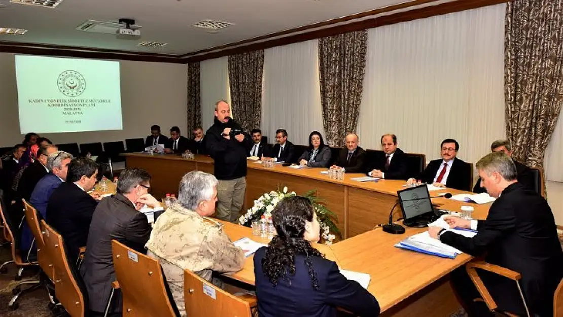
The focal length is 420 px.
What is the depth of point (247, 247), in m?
2.715
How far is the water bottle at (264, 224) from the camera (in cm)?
290.8
